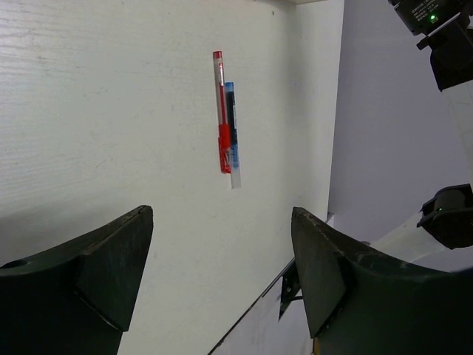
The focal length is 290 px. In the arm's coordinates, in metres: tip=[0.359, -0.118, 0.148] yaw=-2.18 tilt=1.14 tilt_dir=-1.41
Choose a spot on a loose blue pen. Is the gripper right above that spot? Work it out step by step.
Loose blue pen: at (232, 129)
Where the gripper would land: (77, 183)
Offset right in the picture ≈ 0.203 m
Offset up in the picture ≈ 0.036 m
Picture right, in the arm's axes = (cos(yaw), sin(yaw)) = (cos(-2.18), sin(-2.18)) = (-0.572, -0.820)
Picture up, in the arm's axes = (-sin(yaw), cos(yaw)) = (0.820, -0.572)
Move = offset right × picture right + offset up × picture up = 0.203 × (-0.572, -0.820) + 0.036 × (0.820, -0.572) = (-0.087, -0.187) m
New position = tip + move = (0.359, -0.118) + (-0.087, -0.187) = (0.272, -0.305) m
Distance to move = √((-0.087)² + (-0.187)²) = 0.206 m
Lined up (within 0.02 m)? 0.206 ≥ 0.02, so no
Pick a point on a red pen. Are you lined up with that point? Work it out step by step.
Red pen: at (220, 112)
Where the gripper would land: (77, 183)
Offset right in the picture ≈ 0.182 m
Offset up in the picture ≈ 0.057 m
Picture right, in the arm's axes = (cos(yaw), sin(yaw)) = (cos(-2.18), sin(-2.18)) = (-0.572, -0.820)
Picture up, in the arm's axes = (-sin(yaw), cos(yaw)) = (0.820, -0.572)
Move = offset right × picture right + offset up × picture up = 0.182 × (-0.572, -0.820) + 0.057 × (0.820, -0.572) = (-0.057, -0.182) m
New position = tip + move = (0.359, -0.118) + (-0.057, -0.182) = (0.302, -0.300) m
Distance to move = √((-0.057)² + (-0.182)²) = 0.191 m
Lined up (within 0.02 m)? 0.191 ≥ 0.02, so no
